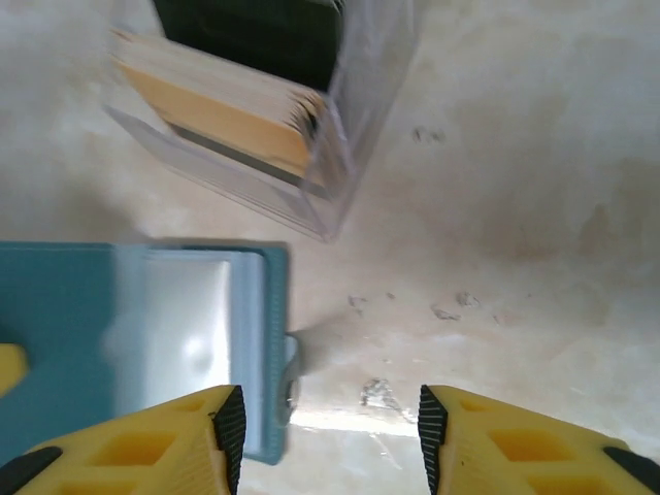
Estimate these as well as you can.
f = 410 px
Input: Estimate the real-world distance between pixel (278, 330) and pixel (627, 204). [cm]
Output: 15.0 centimetres
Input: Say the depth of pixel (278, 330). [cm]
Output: 18.9 centimetres
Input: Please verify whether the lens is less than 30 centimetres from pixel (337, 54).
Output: yes
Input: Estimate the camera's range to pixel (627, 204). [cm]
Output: 14.8 centimetres
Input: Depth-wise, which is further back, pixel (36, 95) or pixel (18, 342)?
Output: pixel (36, 95)
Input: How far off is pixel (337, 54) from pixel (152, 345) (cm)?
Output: 16.7 centimetres
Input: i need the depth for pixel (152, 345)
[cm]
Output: 20.9 centimetres
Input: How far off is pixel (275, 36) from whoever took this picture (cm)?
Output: 13.6 centimetres
